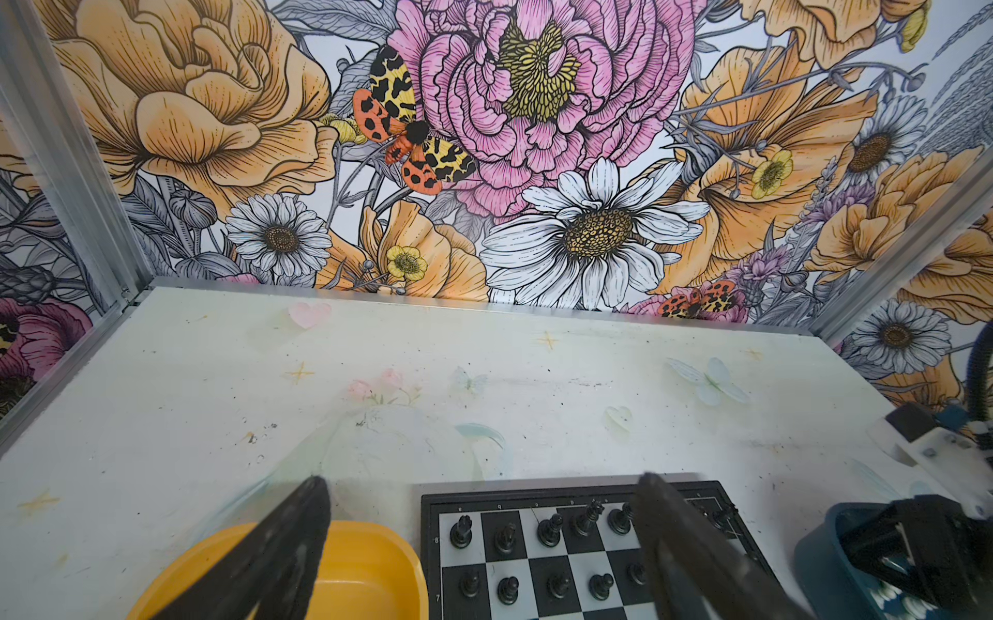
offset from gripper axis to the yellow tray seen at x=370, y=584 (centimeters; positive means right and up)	(-8, -21)
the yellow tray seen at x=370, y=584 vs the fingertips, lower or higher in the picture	lower
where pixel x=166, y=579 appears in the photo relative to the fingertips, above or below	below
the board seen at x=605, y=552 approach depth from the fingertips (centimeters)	12
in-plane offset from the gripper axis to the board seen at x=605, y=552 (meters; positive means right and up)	(+0.11, -0.23)
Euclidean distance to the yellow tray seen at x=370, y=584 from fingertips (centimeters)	24
